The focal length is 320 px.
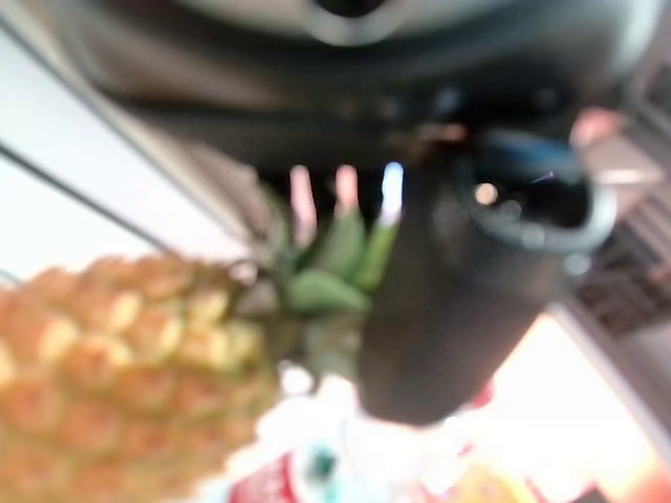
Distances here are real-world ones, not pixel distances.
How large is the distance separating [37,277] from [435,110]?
0.346 feet

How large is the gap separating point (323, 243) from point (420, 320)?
0.047 meters

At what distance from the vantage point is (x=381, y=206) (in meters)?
0.099

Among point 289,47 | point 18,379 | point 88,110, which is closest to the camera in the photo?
point 289,47

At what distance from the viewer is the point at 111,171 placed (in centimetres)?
84.2

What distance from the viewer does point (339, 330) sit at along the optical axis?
89mm

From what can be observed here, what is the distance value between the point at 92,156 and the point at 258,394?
0.974 m

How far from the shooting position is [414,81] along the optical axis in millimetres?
49

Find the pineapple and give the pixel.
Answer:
[115, 368]

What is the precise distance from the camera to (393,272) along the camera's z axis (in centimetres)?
6.5

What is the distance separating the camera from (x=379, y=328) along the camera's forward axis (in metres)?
0.073

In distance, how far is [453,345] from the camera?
0.061 metres

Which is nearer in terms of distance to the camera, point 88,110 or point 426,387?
point 426,387

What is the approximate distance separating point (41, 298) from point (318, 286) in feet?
0.220

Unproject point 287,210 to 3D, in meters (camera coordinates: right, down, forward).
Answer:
(-0.020, -0.017, 0.100)

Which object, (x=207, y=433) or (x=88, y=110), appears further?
(x=88, y=110)

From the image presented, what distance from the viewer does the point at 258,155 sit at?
65 millimetres

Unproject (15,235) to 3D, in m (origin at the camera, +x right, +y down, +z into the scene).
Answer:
(-0.617, -0.054, 0.578)
